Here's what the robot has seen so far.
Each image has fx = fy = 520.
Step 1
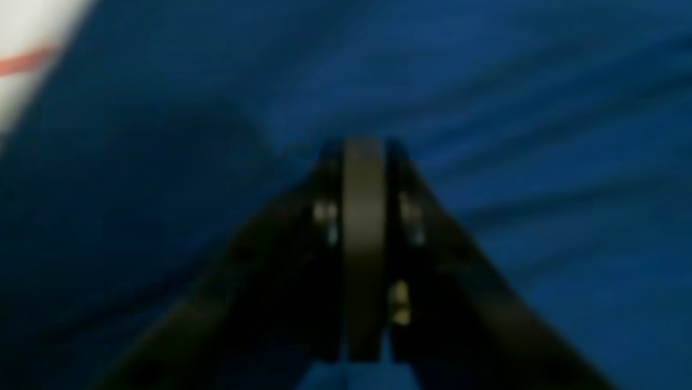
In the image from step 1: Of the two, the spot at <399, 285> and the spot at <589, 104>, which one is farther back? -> spot at <589, 104>
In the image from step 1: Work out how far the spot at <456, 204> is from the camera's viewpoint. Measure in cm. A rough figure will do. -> 15
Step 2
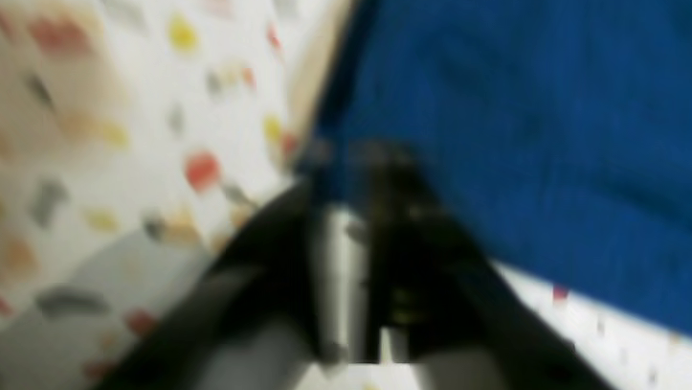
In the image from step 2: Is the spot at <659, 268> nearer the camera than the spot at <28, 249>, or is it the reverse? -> spot at <28, 249>
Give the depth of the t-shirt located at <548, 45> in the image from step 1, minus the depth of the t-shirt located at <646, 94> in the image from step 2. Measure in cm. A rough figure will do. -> -8
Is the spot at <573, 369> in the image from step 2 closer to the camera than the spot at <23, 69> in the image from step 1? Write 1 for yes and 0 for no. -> 1
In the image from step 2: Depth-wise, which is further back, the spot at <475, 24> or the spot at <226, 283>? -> spot at <475, 24>
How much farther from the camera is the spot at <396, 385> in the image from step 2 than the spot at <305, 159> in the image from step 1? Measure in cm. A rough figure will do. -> 5
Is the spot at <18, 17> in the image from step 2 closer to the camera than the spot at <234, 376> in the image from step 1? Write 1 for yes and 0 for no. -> 0
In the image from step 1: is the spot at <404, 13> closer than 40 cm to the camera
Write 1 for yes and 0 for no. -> 1
